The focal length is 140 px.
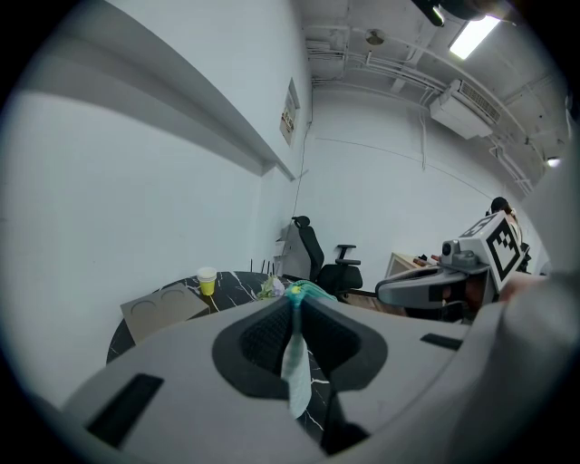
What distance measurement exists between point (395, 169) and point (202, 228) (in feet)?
7.338

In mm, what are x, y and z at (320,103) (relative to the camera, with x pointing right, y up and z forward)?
(397, 1860, 1564)

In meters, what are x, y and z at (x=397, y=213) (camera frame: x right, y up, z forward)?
(1.429, 0.234, 1.613)

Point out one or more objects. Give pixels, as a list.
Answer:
- pale fabric (294,358)

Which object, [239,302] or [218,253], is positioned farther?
[218,253]

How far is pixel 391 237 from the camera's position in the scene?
1.677 meters

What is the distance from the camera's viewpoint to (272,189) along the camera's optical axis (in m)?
1.188

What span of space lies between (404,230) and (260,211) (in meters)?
1.916

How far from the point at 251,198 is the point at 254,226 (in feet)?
0.833

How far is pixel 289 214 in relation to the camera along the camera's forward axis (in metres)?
1.805

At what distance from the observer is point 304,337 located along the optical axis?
3.86 inches

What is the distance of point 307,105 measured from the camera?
1.448 m

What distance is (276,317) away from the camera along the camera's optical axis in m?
0.081

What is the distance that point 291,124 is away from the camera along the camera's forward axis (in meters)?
1.196

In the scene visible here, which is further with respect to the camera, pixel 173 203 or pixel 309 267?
pixel 309 267

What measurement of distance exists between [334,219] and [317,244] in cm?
40.1

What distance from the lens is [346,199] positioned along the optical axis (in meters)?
1.715

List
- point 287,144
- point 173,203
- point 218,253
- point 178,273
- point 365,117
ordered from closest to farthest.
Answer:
point 173,203 → point 178,273 → point 218,253 → point 287,144 → point 365,117
